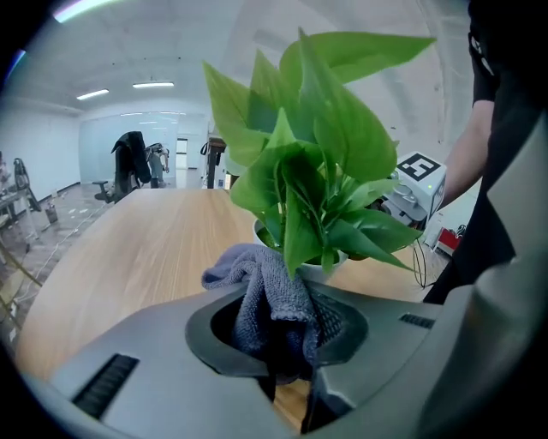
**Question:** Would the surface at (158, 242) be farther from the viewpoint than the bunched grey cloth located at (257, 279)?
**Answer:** yes

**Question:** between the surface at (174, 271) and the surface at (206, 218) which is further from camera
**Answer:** surface at (206, 218)

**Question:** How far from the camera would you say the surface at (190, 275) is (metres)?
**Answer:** 0.164

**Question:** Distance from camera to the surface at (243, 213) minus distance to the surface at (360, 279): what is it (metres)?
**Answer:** 0.196

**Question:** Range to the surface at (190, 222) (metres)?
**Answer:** 0.296

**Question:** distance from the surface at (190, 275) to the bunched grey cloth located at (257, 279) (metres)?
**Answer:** 0.142

